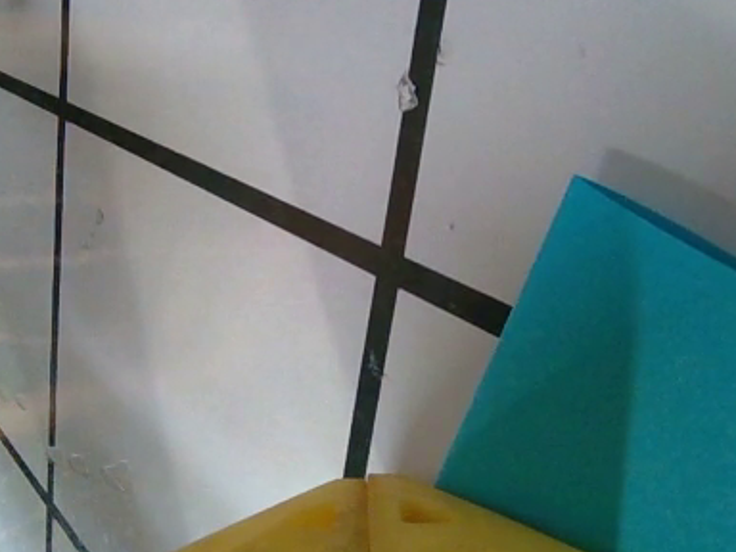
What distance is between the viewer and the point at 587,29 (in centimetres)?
7.0

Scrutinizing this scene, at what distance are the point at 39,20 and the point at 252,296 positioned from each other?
0.305ft

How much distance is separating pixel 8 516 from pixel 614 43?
216mm

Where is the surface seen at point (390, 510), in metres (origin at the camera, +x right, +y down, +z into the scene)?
(0.002, 0.025, 0.081)

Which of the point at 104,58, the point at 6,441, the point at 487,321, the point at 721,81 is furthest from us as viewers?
the point at 6,441

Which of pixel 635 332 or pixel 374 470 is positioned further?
pixel 374 470

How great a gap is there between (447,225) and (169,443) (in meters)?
0.08

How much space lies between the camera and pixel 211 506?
0.13m

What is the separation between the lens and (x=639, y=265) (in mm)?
66

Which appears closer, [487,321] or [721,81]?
[721,81]

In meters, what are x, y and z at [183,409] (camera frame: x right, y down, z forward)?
(-0.033, 0.024, 0.136)

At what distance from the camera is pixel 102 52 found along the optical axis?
0.465 feet

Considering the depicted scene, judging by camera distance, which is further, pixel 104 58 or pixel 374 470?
pixel 104 58

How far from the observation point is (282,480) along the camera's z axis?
116 mm

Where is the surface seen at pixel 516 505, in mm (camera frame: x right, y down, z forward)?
(15, 23, 79)

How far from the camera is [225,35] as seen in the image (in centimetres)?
11.2

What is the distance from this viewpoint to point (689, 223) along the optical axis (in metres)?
0.07

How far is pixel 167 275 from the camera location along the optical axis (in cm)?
13.4

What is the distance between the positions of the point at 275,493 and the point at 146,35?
0.08 m

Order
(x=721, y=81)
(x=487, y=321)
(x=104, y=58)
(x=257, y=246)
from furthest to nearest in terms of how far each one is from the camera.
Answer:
(x=104, y=58), (x=257, y=246), (x=487, y=321), (x=721, y=81)

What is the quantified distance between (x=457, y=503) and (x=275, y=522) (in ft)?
0.06

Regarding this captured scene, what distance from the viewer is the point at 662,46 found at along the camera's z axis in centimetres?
6.6

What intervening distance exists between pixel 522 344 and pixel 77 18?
118 mm
